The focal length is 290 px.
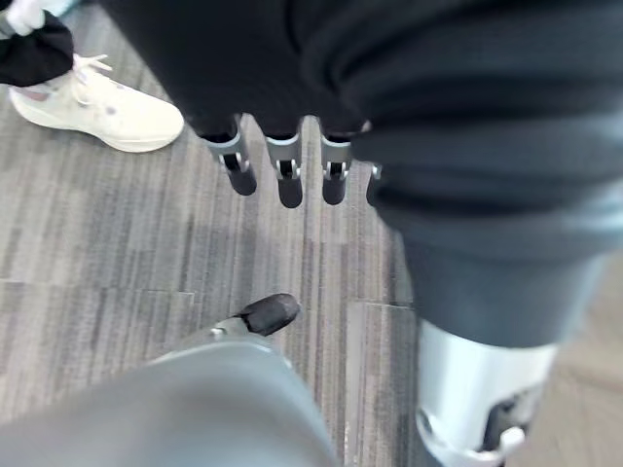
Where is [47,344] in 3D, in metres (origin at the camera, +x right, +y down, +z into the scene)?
(-0.436, 0.163, 0.470)

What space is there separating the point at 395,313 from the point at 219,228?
1.346ft

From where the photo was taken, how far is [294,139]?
0.426ft

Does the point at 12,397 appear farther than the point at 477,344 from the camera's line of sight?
Yes

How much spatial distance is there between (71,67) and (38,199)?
229 millimetres

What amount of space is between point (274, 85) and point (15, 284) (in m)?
0.637

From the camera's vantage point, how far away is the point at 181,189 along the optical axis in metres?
0.570

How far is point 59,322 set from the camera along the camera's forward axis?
0.480 metres

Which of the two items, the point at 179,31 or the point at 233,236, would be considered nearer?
the point at 179,31

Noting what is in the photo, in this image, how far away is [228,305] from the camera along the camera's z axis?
552mm

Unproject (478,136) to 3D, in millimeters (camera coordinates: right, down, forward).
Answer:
(24, -16, 44)

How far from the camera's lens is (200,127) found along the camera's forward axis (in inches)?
4.16

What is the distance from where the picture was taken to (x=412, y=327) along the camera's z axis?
2.091ft

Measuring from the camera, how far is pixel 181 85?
0.240 feet

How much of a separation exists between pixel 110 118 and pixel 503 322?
668 mm

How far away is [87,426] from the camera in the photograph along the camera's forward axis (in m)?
0.139

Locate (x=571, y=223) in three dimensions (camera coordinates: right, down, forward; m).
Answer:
(0.039, -0.003, 0.045)

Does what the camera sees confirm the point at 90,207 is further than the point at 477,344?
Yes

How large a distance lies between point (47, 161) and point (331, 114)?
0.661 m

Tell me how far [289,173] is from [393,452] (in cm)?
63.6

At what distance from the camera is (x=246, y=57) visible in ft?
0.208
